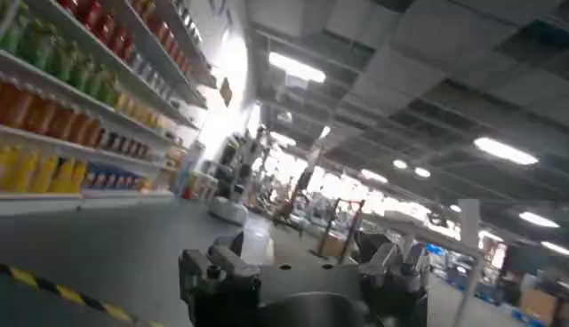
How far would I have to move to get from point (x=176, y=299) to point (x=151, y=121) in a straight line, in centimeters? 221.1 cm
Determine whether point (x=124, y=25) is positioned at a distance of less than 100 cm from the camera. no
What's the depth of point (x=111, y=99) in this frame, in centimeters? 220.5 cm
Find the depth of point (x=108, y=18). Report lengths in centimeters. 193.7 cm
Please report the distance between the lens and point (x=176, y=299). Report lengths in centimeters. 137.2 cm
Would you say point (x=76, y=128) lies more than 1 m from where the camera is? yes
